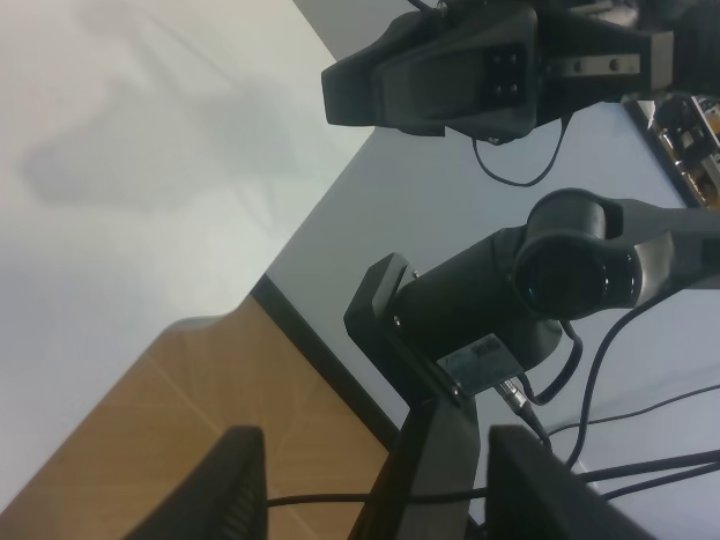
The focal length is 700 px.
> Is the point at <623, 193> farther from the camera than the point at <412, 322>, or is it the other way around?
The point at <623, 193> is further.
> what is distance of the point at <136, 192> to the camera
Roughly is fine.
426 mm or so.
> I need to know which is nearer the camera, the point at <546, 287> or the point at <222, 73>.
That's the point at <546, 287>.
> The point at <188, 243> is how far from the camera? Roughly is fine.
It's roughly 441 mm from the lens.
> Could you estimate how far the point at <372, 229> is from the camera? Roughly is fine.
Maybe 1170 mm.
